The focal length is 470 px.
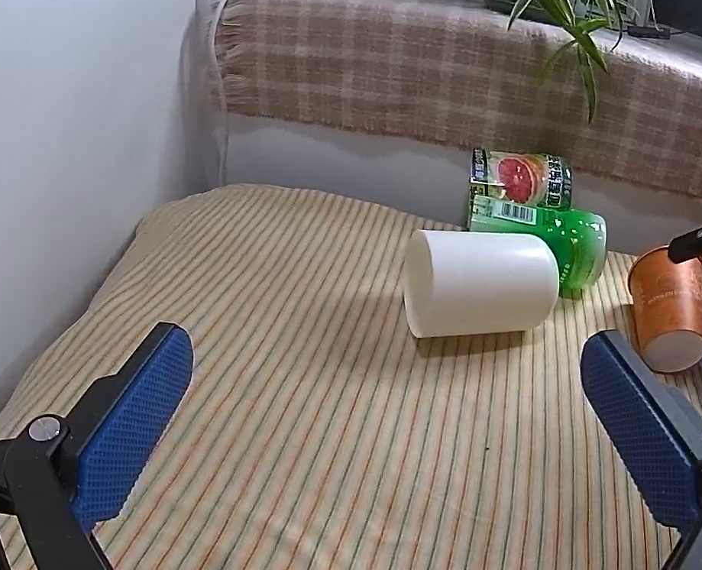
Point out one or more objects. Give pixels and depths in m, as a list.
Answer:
- white cup [480, 284]: 0.290 m

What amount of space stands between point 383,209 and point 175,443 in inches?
11.96

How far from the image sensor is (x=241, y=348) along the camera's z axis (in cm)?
30.9

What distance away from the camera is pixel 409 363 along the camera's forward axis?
311mm

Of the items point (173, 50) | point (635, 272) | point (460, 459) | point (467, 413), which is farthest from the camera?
point (173, 50)

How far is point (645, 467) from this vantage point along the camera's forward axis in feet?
0.25

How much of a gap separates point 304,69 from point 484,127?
0.631 ft

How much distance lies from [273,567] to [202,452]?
3.05 inches

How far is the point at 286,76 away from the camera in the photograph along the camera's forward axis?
0.45 metres

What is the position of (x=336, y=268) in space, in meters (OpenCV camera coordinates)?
(-0.012, -0.013, 0.385)

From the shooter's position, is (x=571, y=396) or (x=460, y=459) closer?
(x=460, y=459)

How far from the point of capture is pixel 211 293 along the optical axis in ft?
1.14

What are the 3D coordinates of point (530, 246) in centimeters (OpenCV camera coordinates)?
(12.3, -2.4, 30.5)

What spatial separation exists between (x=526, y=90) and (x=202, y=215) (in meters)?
0.33

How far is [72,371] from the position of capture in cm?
27.0

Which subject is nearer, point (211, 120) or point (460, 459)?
point (460, 459)

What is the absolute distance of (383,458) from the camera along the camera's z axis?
252 mm

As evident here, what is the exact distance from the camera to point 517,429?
27.0cm
